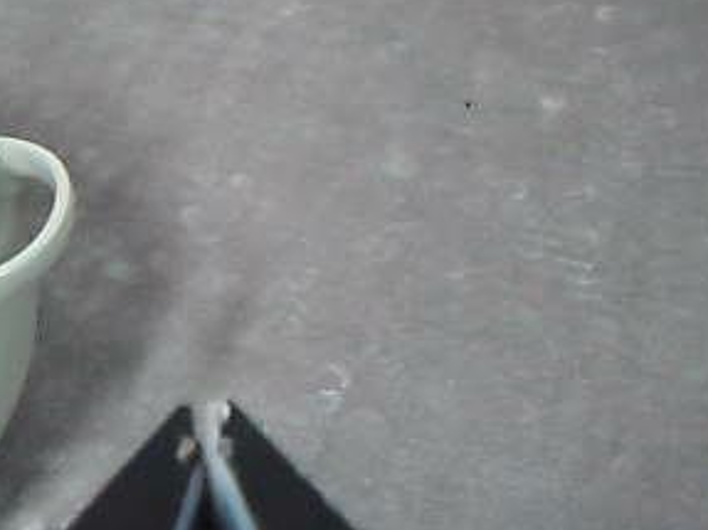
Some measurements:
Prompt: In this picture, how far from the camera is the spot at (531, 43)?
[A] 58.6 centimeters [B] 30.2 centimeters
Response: A

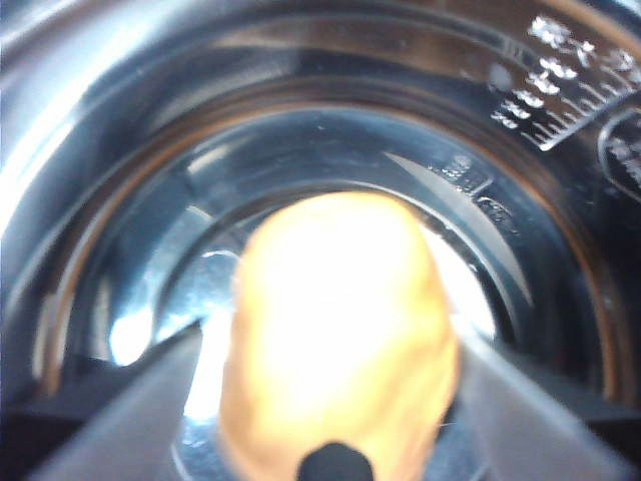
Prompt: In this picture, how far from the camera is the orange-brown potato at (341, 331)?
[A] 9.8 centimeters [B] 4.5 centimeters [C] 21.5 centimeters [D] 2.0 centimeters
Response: A

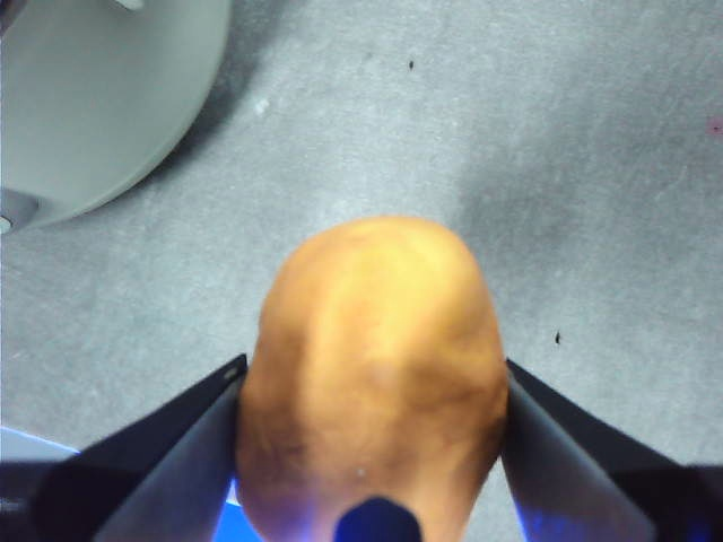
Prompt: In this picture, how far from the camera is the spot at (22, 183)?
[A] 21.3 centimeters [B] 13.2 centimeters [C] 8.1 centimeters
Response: A

